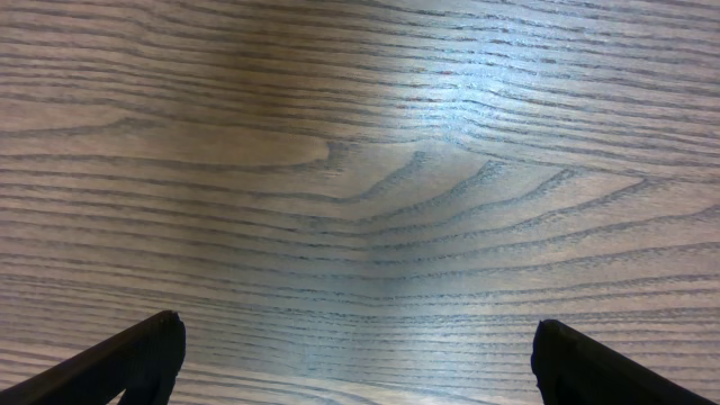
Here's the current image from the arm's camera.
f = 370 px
What's the as-the-crow-flies distance from point (x=631, y=209) to point (x=341, y=209)? Answer in centimeters. Just the number.
12.4
Tell me how far into the scene point (x=380, y=106) sits, measured from the camera. Answer in centimeters. Just the number.
14.6
Say how far point (x=329, y=99) is from point (x=617, y=51). Answer in centimeters. Just the number.
11.1
How far off is point (x=631, y=209) from whoever took this picture? Answer in centimeters. Just the number.
15.4
Say the depth of point (x=617, y=51). Answer in centimeters. Just the number.
13.6
Need depth of point (x=329, y=99) from the camera. Answer in centimeters. Just the number.
14.6
Tell me the distance between the camera and point (x=286, y=113). Answer in centimeters. Just the number.
14.8
